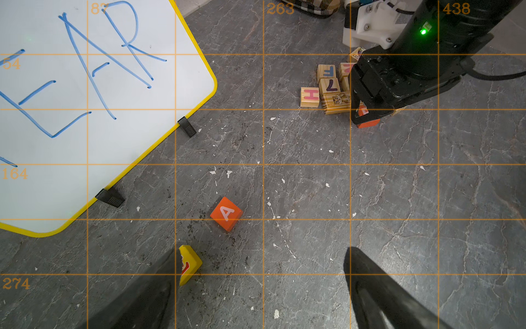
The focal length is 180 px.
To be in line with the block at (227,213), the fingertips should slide 5 cm to the left.
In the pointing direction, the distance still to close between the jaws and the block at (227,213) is 12 cm.
